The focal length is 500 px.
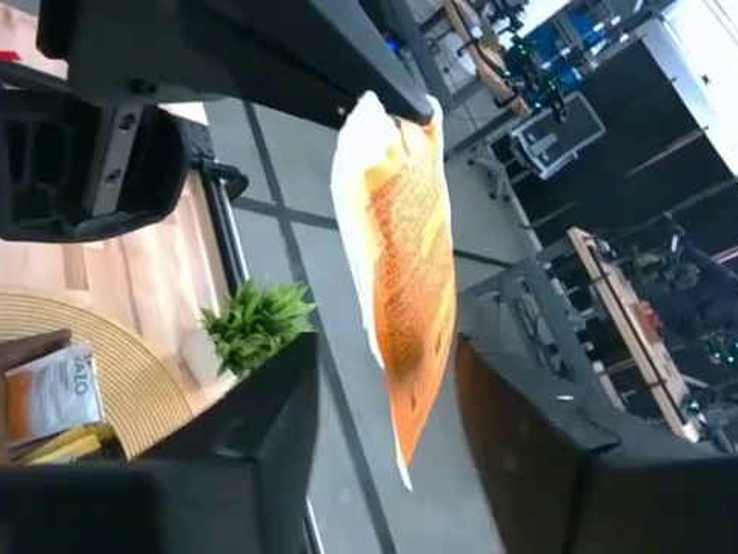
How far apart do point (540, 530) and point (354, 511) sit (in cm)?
190.5

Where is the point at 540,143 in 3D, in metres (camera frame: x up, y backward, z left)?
(1.166, -4.415, -1.496)

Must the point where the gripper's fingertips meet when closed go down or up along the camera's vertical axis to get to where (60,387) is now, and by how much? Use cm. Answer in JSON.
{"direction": "down", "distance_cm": 7.1}

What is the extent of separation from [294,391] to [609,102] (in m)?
4.700

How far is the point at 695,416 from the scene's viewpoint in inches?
110.79

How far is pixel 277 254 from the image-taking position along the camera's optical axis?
6.956 feet

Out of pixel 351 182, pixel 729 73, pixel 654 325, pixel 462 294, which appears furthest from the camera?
pixel 729 73

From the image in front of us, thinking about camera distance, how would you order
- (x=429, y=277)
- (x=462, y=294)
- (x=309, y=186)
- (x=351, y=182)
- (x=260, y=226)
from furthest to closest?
(x=462, y=294), (x=309, y=186), (x=260, y=226), (x=429, y=277), (x=351, y=182)

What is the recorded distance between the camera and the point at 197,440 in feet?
0.200

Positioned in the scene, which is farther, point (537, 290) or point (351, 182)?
point (537, 290)

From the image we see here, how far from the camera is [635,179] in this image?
403.2cm

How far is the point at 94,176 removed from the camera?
15.1cm

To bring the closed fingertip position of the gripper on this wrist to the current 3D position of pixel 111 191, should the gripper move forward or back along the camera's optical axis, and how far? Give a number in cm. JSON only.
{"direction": "forward", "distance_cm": 4.8}

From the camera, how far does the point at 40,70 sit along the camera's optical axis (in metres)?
0.580

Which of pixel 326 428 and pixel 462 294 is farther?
pixel 462 294

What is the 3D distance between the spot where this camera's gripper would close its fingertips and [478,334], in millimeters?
3252

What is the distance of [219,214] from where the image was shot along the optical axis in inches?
27.80

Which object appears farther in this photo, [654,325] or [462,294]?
[462,294]

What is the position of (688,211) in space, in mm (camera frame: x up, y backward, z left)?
(485, -3760, -2359)

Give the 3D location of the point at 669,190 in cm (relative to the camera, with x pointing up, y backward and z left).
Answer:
(66.9, -389.8, -230.7)

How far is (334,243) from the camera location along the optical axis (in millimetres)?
2499

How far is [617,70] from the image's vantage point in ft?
13.266

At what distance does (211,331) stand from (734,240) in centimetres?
415.4

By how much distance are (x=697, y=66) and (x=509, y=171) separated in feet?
5.230

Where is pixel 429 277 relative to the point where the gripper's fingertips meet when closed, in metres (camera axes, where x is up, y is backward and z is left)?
(0.017, 0.002, -0.007)

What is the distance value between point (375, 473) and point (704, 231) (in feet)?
10.368

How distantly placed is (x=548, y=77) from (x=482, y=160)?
3.560ft
